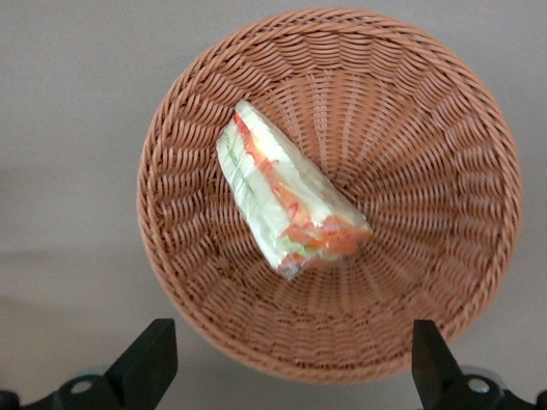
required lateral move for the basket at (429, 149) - Right
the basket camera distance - 0.332 m
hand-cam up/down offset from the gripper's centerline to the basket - 0.062 m up
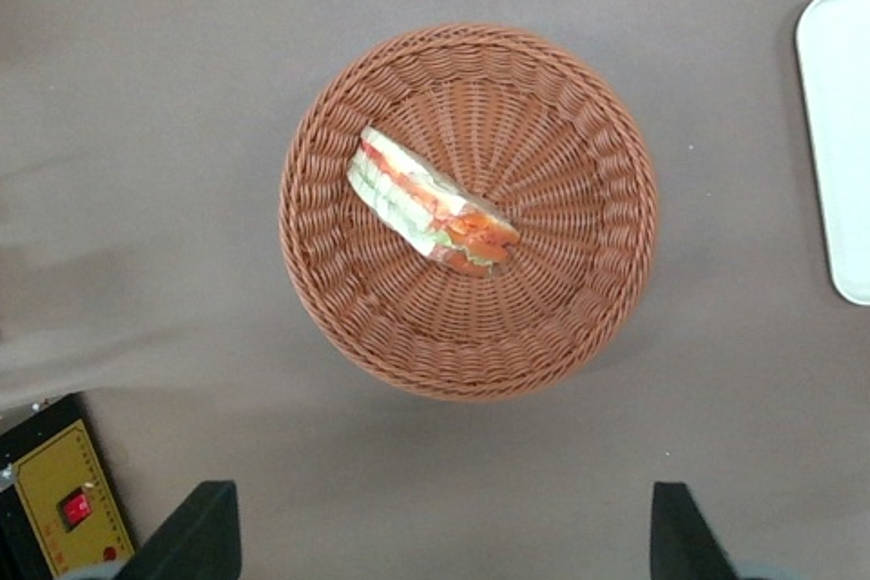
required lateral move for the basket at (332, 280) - Left
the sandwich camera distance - 0.477 m
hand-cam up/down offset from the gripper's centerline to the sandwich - 0.043 m up
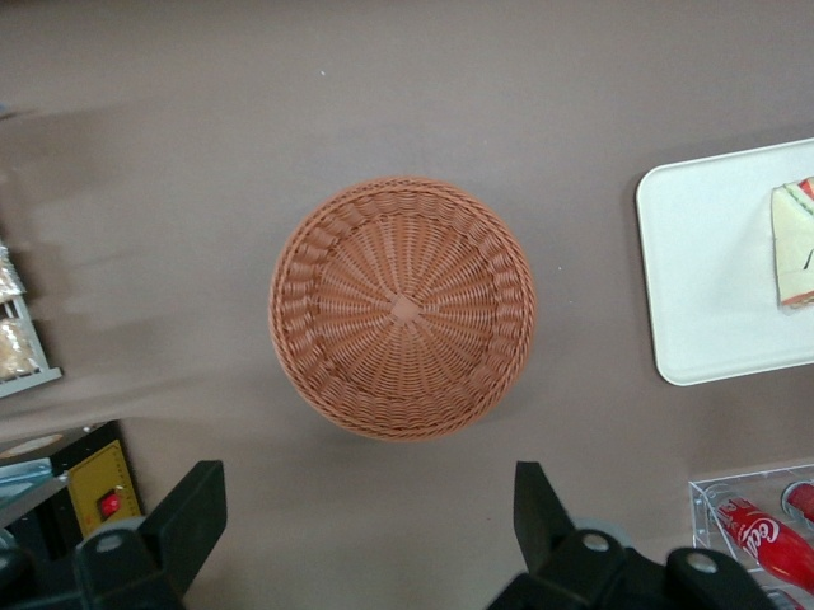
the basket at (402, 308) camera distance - 0.586 m
